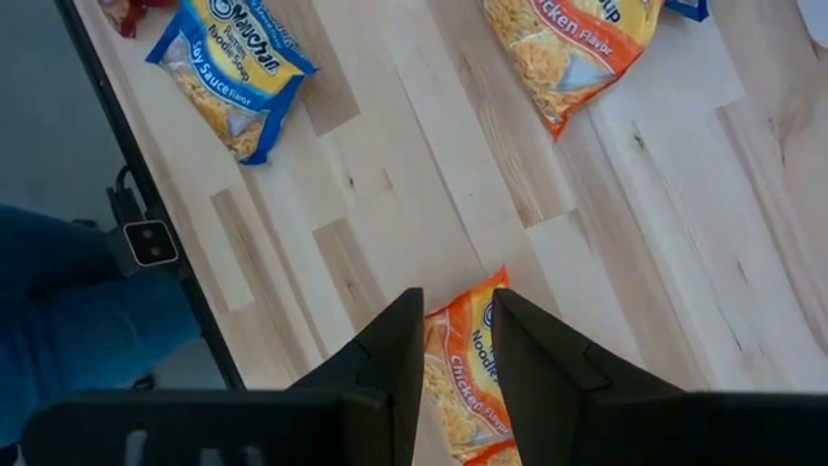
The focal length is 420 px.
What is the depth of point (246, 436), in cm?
3.5
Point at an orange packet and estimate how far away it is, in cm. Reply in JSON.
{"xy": [463, 394], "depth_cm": 31.7}
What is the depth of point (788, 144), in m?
0.288
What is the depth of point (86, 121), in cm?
140.3
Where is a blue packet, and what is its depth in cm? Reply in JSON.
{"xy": [234, 60], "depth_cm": 33.6}
